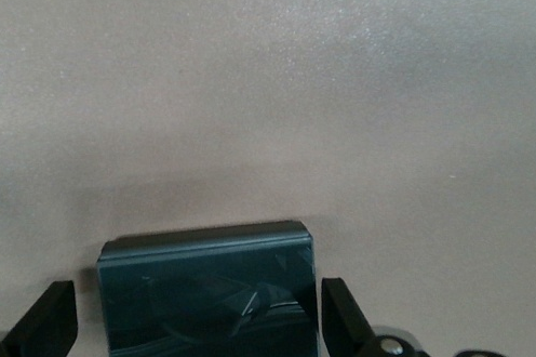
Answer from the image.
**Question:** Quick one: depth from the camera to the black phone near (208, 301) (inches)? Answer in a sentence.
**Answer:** It's roughly 5 inches from the lens.

